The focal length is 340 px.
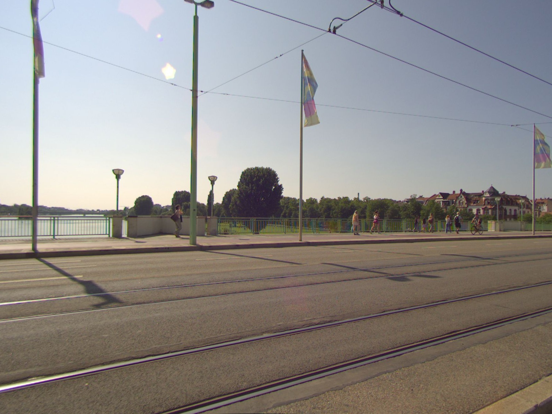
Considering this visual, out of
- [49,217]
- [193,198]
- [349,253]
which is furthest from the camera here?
[49,217]

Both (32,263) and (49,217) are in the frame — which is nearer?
(32,263)

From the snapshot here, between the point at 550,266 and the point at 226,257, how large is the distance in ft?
30.2

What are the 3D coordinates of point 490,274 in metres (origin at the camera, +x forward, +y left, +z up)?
(8.13, -4.98, -1.50)

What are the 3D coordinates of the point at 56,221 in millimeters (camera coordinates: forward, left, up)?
(16219, 10834, -698)

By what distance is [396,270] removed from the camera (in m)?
8.54

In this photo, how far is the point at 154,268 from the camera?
864 centimetres

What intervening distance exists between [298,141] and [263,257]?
870 centimetres

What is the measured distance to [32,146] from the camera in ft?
39.0

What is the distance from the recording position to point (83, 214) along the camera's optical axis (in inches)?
663

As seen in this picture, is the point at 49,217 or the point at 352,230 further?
the point at 352,230

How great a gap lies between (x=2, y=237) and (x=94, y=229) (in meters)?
3.77

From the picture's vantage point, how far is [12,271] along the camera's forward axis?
26.5ft

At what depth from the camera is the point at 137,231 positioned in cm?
1839

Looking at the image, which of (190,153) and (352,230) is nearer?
(190,153)

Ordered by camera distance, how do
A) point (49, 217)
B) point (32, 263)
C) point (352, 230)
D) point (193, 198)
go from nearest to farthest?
point (32, 263) → point (193, 198) → point (49, 217) → point (352, 230)

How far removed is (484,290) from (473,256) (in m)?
5.95

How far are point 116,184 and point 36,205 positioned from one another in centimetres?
576

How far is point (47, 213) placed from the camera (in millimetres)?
15991

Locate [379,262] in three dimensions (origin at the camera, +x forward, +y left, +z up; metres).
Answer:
(9.76, -2.92, -1.51)

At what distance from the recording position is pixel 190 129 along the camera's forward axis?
15.1 meters

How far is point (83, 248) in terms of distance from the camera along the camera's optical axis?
12316mm

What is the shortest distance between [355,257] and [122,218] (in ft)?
43.1
